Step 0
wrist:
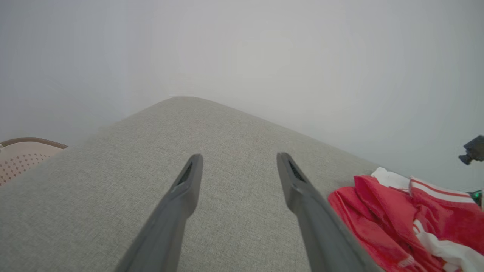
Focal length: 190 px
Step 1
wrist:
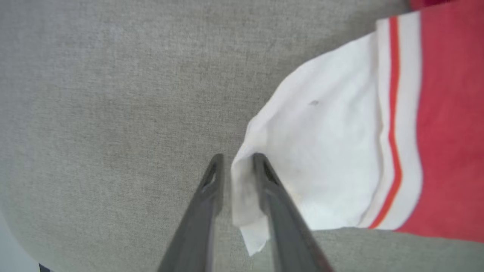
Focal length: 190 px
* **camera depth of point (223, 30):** 4 inches
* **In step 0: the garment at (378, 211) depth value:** 9 inches
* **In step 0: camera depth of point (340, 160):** 14 inches
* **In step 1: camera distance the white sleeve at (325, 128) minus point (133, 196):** -1 inch
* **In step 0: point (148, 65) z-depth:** 25 inches
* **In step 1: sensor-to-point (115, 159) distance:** 5 inches
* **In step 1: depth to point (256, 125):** 4 inches
